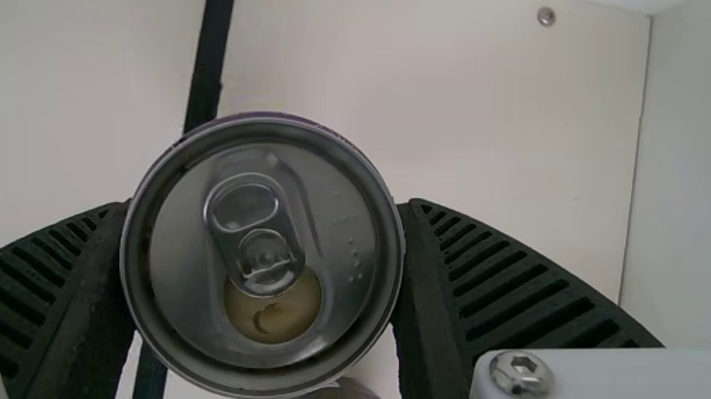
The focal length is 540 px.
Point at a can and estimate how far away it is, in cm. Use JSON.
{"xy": [263, 242], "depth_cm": 9.8}
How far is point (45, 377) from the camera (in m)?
0.07
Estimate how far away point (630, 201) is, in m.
0.39
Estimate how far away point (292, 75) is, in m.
0.35
